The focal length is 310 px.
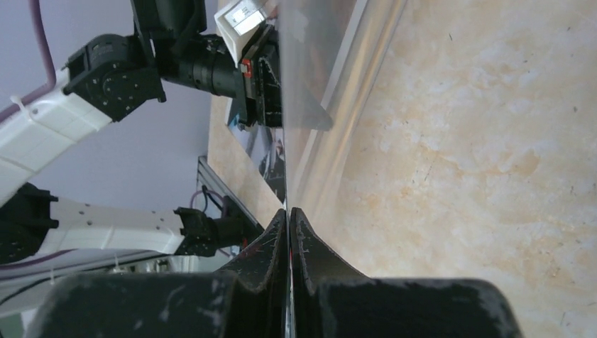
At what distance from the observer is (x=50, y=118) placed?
1.018 feet

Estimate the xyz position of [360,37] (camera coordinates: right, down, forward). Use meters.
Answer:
(0.072, -0.152, 0.353)

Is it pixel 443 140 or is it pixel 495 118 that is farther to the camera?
pixel 443 140

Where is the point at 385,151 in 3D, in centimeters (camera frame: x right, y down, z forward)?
(9.5, -1.9, 33.9)

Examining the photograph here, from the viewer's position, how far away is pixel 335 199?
1.351 feet

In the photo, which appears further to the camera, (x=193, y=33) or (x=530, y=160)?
(x=193, y=33)

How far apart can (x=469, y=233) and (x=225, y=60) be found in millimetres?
295

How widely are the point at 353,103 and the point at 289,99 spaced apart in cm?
7.7

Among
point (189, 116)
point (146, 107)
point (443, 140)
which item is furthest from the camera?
point (189, 116)

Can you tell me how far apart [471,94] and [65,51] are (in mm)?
733

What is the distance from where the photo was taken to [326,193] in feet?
1.399

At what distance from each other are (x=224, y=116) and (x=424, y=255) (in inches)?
20.73

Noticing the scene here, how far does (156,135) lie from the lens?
0.780m

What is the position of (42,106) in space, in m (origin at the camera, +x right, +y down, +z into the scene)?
(-0.258, -0.063, 0.307)

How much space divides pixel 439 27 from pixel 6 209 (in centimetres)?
52.1

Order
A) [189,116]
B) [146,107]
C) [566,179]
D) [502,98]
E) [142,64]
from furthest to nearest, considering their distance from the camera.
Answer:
[189,116], [146,107], [142,64], [502,98], [566,179]

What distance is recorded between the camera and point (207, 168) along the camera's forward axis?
0.817m

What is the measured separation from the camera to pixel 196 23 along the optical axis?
320 millimetres

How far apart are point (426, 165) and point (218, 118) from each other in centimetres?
54.4

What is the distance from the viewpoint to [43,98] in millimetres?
308

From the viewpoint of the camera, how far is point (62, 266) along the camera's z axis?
76.3 centimetres

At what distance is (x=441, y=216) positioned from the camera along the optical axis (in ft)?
0.951
